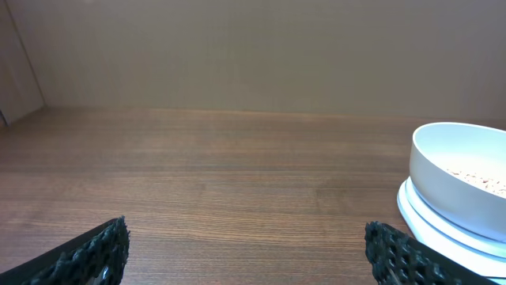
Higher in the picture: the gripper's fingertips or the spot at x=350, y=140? the spot at x=350, y=140
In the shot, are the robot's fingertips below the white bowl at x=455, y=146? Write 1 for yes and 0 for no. 1
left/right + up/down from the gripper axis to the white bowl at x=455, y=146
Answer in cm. 27.5cm to the right; 8.3cm down
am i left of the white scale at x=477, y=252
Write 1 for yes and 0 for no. 1
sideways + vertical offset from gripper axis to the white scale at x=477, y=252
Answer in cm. 22.8cm to the right; 14.1cm down
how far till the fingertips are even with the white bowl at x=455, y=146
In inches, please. around 9.4in
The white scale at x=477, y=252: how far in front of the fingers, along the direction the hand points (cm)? around 11.4cm
